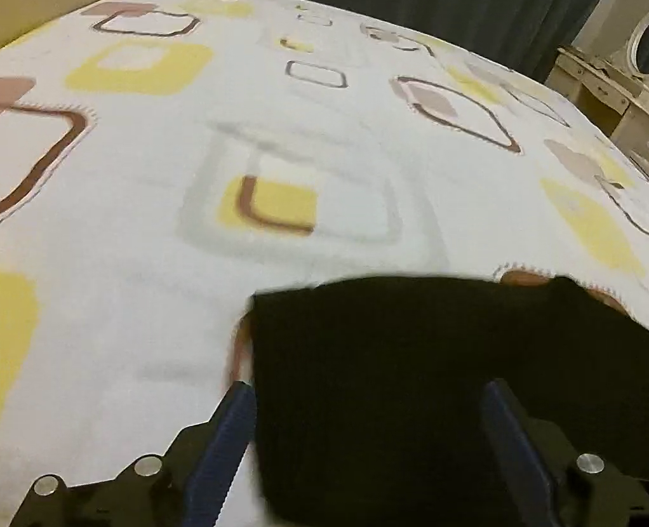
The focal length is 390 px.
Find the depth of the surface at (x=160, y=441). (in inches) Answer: 7.2 in
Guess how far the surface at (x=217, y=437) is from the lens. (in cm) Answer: 8.4 cm
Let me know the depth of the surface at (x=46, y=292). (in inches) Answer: 8.7 in
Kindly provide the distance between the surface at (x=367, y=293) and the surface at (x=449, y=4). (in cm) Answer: 299.4 cm
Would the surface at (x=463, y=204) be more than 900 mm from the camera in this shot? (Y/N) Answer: N
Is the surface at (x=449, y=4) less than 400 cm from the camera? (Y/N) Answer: Y
